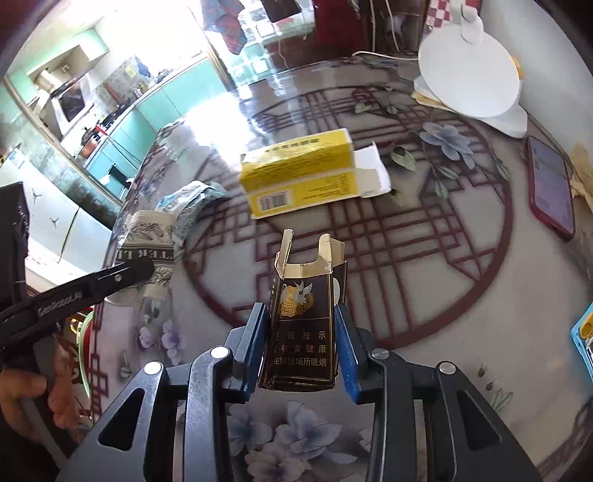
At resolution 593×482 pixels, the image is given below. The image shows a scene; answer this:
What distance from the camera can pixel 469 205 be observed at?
6.93 inches

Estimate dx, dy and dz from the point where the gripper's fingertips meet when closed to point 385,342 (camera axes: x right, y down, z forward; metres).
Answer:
(0.065, 0.033, 0.024)

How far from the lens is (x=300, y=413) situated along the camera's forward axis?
0.145 meters

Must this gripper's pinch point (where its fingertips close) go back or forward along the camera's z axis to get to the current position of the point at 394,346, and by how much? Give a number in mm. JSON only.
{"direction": "forward", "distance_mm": 20}

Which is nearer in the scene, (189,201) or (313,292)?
(313,292)

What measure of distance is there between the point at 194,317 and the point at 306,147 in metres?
0.202

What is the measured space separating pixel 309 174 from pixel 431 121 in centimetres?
20.7

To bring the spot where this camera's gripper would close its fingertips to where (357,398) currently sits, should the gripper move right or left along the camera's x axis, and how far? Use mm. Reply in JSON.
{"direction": "right", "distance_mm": 18}

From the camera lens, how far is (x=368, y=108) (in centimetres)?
28.6

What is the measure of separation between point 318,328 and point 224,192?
0.223 metres

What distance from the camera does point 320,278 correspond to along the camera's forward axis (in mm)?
111

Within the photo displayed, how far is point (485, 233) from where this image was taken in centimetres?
16.0

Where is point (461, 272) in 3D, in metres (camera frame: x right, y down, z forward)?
(0.138, 0.018, 0.155)

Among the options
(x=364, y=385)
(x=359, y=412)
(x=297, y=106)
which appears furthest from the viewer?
(x=297, y=106)

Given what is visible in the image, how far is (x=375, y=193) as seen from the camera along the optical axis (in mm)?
206

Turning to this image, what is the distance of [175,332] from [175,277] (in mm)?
68

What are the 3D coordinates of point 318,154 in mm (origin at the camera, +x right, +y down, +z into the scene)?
(20, -86, 193)

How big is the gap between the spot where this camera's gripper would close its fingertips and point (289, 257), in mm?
87

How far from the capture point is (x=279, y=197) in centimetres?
22.6

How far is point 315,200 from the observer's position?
0.222m

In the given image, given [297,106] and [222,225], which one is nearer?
[222,225]

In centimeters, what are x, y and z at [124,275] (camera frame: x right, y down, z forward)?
(-12.7, 1.8, 13.2)

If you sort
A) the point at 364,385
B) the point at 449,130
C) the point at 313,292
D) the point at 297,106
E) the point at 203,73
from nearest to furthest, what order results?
the point at 364,385 < the point at 313,292 < the point at 449,130 < the point at 297,106 < the point at 203,73

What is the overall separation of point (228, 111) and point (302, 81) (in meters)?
0.178

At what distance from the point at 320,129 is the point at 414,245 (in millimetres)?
211

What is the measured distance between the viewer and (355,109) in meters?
0.292

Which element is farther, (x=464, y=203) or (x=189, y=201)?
(x=189, y=201)
